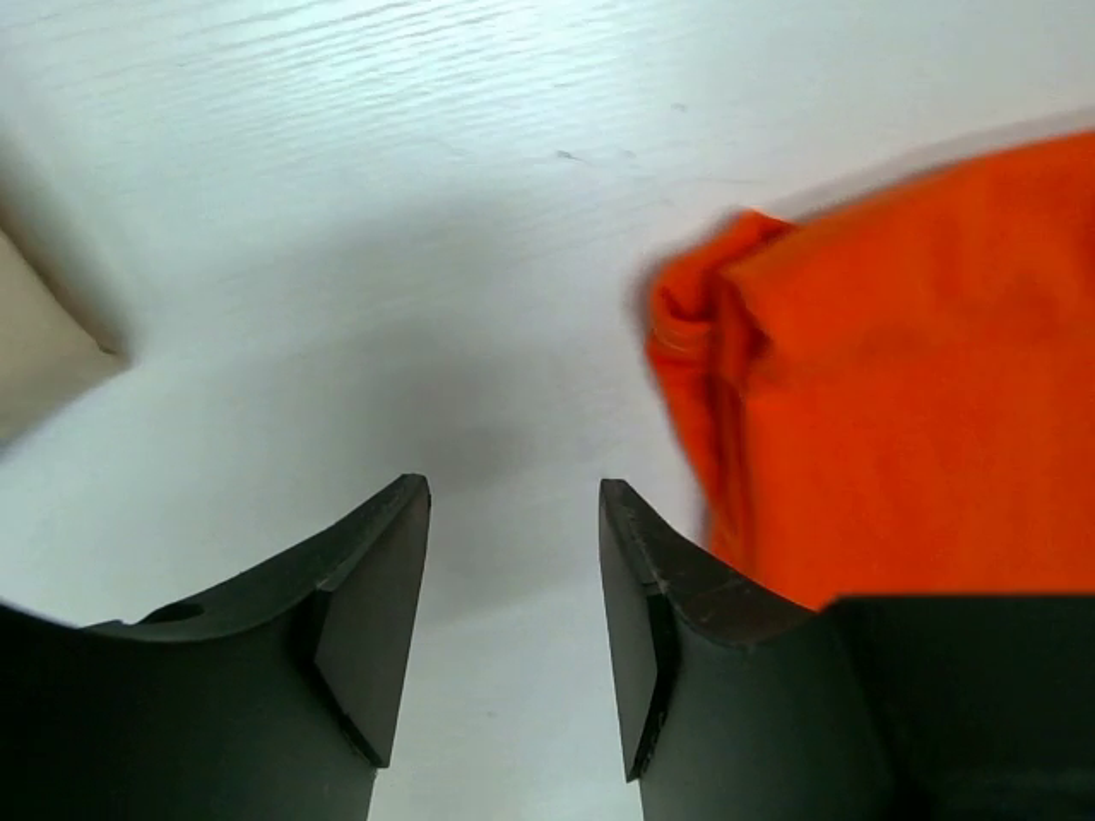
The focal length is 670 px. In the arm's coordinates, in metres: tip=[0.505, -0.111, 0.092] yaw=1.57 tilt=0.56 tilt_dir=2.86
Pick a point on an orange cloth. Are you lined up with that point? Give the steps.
Orange cloth: pixel (876, 366)
Spot straight below the gripper: (481, 392)
Gap right in the image ≈ 0.132 m
Gap up in the image ≈ 0.005 m
Image right, in the arm's axes = (cos(yaw), sin(yaw)) = (cos(1.57), sin(1.57)) = (0.001, 1.000)
Image up, in the arm's axes = (-sin(yaw), cos(yaw)) = (-1.000, 0.001)
Move = gap right * image right + gap up * image up = 0.132 * (0.001, 1.000) + 0.005 * (-1.000, 0.001) = (-0.005, 0.132) m
Goal = tip + move = (0.505, -0.111) + (-0.005, 0.132) = (0.500, 0.021) m
Length of the move = sqrt((-0.005)^2 + 0.132^2) = 0.132 m
Lined up (within 0.02 m)? 0.132 >= 0.02, so no
